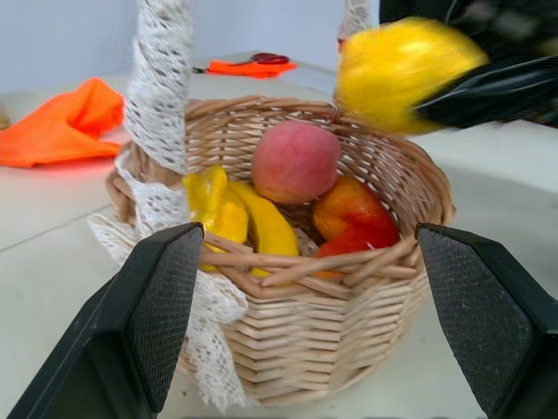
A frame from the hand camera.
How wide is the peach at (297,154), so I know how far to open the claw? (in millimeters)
~62 millimeters
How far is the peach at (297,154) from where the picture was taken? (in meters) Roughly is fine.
~0.24 meters
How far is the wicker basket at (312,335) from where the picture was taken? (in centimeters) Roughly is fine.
~15 centimeters
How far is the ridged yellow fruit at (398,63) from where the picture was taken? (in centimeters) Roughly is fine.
~13 centimeters
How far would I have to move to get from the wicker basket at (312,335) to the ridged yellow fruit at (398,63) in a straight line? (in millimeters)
~114 millimeters
